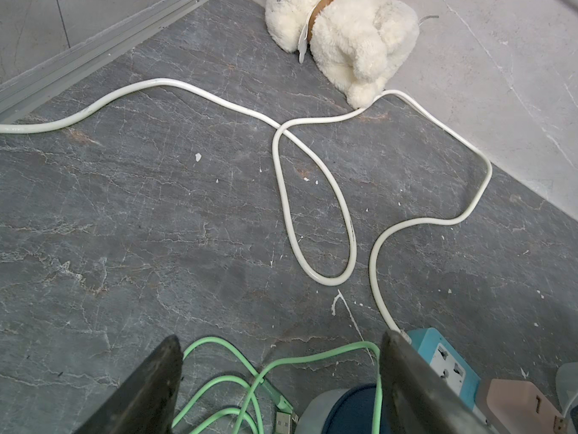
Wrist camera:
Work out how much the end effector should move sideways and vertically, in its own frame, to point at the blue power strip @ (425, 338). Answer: 13.6 centimeters right; 14.9 centimeters down
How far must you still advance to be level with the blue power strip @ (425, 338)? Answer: ~11.9 centimeters
